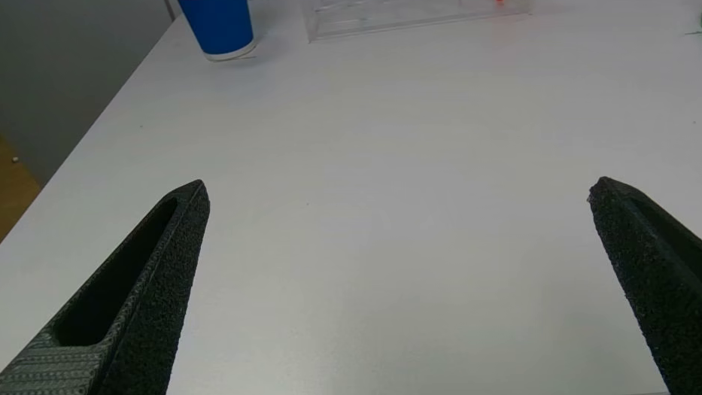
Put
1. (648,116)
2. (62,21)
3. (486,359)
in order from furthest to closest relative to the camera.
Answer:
(62,21), (648,116), (486,359)

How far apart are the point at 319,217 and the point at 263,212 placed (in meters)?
0.041

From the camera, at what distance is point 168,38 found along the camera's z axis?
0.628 metres

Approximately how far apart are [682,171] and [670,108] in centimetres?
7.7

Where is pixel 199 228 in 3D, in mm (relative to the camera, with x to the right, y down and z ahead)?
(-35, 7, 114)

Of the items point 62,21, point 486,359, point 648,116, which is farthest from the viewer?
point 62,21

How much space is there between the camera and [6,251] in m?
0.351

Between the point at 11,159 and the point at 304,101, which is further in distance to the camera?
the point at 11,159

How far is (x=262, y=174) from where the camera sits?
371mm

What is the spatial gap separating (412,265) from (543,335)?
0.264ft

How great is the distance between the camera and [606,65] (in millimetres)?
414

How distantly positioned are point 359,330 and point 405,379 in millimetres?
37

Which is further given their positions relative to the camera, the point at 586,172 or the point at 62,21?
the point at 62,21

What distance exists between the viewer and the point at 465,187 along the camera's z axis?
1.061ft

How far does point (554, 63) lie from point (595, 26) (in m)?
0.088

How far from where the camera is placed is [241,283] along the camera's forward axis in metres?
0.292

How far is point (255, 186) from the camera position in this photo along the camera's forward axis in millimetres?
361

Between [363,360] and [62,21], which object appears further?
[62,21]

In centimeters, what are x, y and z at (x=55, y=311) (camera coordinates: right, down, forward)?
(-18.0, 7.0, 29.9)

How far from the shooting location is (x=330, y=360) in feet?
0.799

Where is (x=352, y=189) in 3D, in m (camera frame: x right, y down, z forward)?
(0.001, -0.006, 0.341)

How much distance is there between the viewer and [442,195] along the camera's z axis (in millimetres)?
321

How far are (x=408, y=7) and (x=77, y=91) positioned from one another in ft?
2.153
